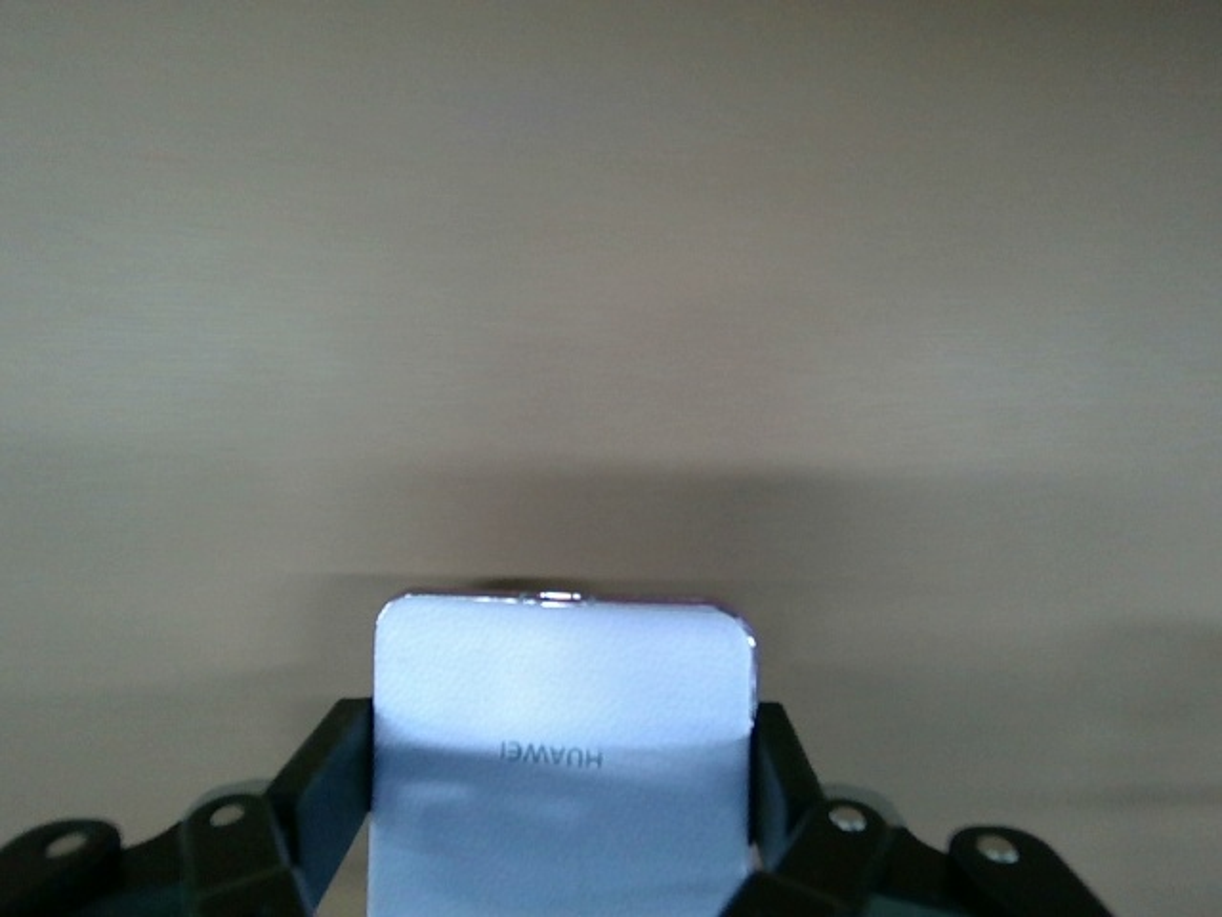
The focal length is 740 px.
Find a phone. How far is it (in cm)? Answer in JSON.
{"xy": [562, 734], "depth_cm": 13.7}
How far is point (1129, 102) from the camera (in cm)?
19.8
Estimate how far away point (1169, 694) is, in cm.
20.7
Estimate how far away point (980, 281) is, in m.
0.195
